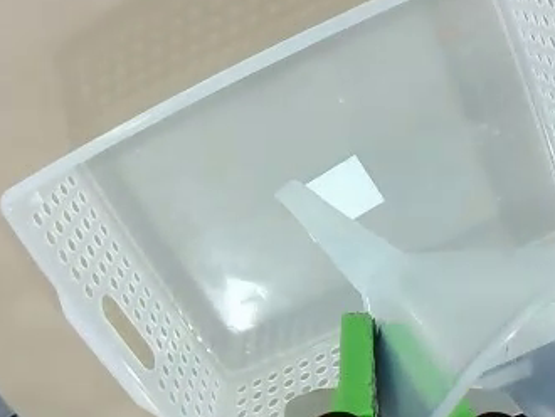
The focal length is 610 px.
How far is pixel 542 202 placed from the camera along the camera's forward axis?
0.36 meters

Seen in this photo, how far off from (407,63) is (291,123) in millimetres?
73

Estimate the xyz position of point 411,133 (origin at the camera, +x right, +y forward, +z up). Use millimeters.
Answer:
(76, 341, 43)

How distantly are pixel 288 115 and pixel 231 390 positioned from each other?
0.635 feet

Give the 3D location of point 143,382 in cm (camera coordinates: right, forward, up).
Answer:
(-7.7, 33.1, -9.7)

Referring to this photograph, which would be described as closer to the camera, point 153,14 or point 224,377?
point 153,14

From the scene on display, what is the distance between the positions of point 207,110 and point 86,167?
82 millimetres

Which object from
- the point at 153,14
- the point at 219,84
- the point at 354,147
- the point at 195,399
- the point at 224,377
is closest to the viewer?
the point at 219,84

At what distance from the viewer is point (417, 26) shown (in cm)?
31.5

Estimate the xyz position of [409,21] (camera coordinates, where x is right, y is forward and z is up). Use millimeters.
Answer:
(70, 314, 102)

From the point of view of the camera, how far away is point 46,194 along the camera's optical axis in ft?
1.02

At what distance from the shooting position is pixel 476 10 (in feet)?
1.02

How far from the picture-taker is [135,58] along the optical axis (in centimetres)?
32.7

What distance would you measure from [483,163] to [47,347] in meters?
0.32

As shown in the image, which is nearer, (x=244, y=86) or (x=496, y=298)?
(x=496, y=298)

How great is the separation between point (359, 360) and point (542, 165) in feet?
0.89

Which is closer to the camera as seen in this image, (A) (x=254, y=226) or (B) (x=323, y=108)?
(B) (x=323, y=108)

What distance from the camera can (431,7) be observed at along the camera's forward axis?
311mm

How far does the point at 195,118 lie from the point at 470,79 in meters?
0.16

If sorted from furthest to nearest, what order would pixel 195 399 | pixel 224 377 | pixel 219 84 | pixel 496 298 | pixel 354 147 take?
pixel 224 377 → pixel 195 399 → pixel 354 147 → pixel 219 84 → pixel 496 298

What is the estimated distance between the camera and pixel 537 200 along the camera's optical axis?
1.167 feet

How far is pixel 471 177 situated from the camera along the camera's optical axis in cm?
35.1

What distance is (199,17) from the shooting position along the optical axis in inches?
12.51
